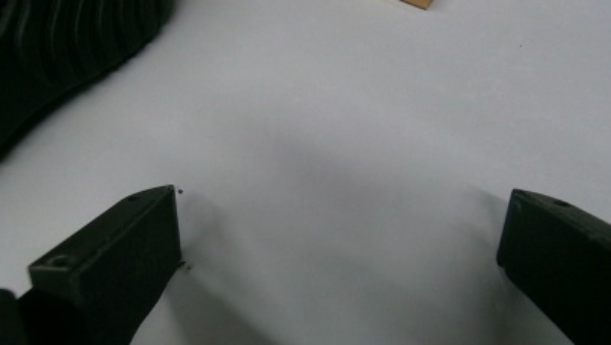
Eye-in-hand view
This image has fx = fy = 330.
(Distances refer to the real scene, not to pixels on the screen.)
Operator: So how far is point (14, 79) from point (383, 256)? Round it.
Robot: About 0.13 m.
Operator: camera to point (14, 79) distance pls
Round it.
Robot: About 0.11 m.
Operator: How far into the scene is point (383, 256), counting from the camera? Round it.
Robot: About 0.10 m.
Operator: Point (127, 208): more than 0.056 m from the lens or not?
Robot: Yes.
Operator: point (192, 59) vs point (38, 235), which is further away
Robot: Point (192, 59).
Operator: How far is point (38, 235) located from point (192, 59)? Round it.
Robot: About 0.08 m.
